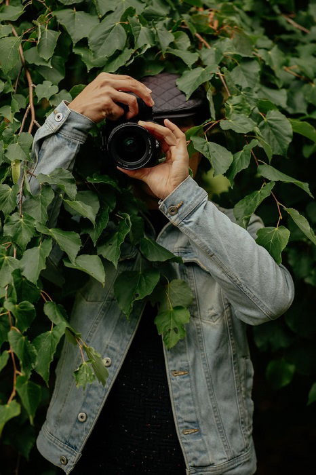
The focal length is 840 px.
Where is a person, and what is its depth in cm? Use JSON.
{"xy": [141, 369], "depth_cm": 158.1}
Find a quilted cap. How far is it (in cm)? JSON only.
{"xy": [173, 97], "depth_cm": 153.2}
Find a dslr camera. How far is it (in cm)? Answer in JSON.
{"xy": [131, 140], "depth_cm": 147.9}
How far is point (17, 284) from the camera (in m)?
1.341
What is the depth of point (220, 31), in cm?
176.4
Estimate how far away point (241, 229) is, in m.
1.452
